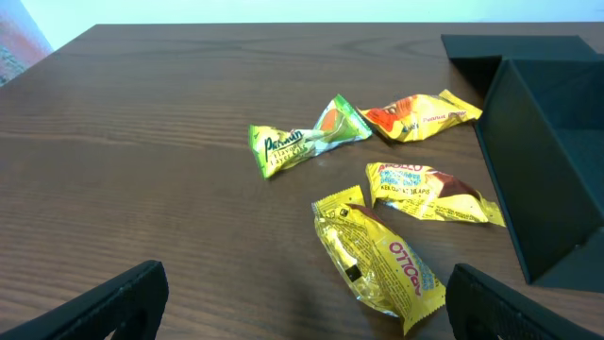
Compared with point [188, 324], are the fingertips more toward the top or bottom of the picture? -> Top.
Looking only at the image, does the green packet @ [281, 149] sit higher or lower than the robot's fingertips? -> Higher.
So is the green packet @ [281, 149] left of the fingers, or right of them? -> Left.
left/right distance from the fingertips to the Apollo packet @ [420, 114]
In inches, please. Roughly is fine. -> 5 in right.
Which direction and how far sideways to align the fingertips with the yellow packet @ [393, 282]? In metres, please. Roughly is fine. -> 0.06 m right.
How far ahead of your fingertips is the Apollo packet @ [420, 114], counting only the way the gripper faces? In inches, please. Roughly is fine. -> About 9 in.
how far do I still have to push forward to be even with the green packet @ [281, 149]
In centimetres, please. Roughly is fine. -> About 20 cm.
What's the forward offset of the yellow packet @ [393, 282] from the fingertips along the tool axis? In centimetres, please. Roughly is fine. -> About 8 cm.
